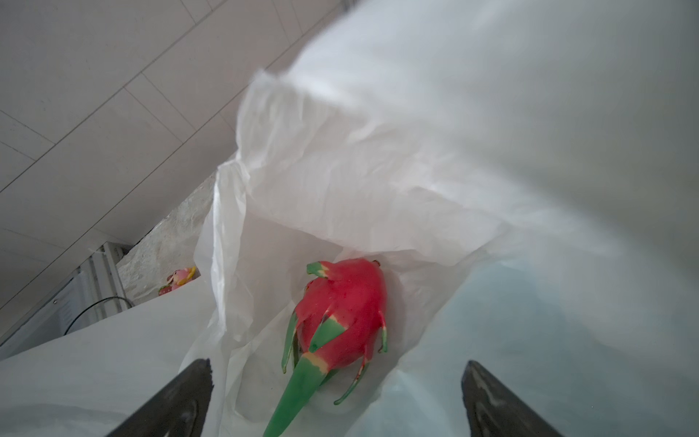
- gap fingertips the pink-red dragon fruit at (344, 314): 14 centimetres
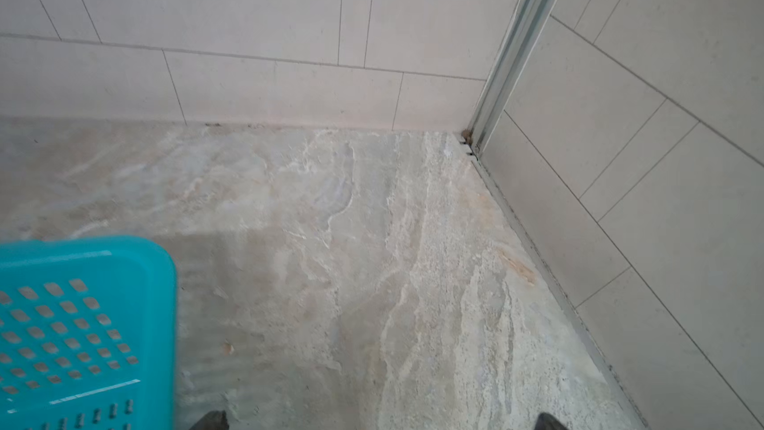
- gap fingertips the teal basket at (85, 249): 18 centimetres
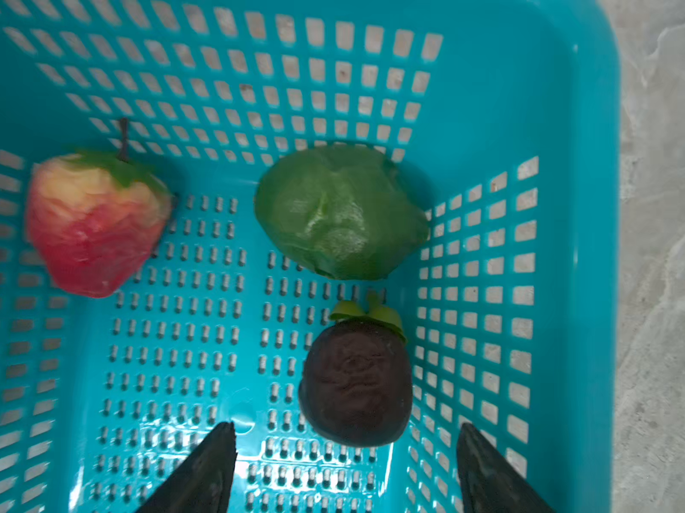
- gap fingertips the black oval fruit at (356, 381): 3 centimetres
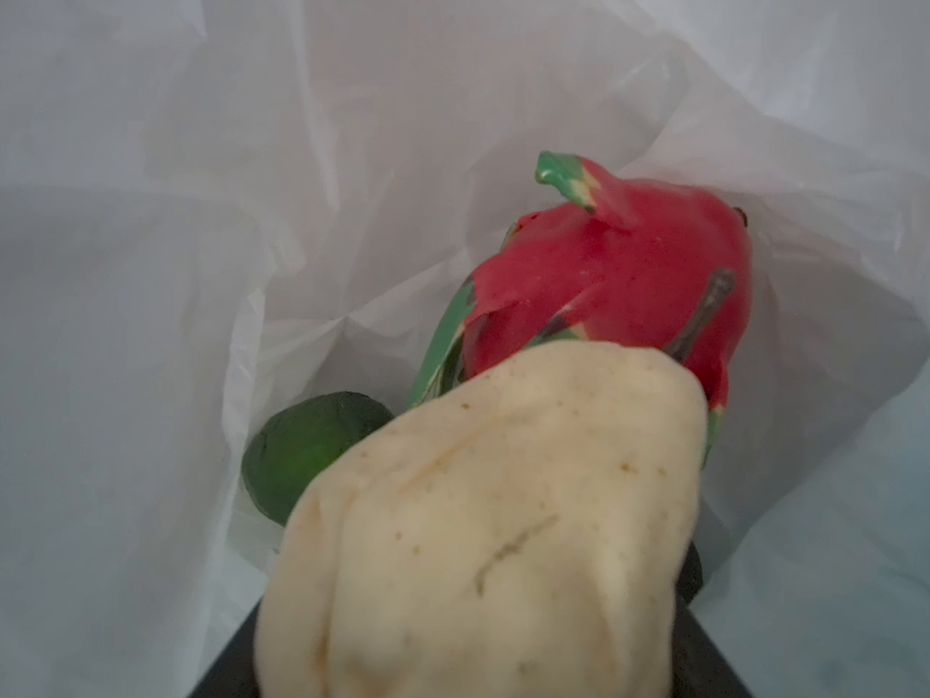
- gap fingertips the dark green avocado at (301, 452): 17 centimetres
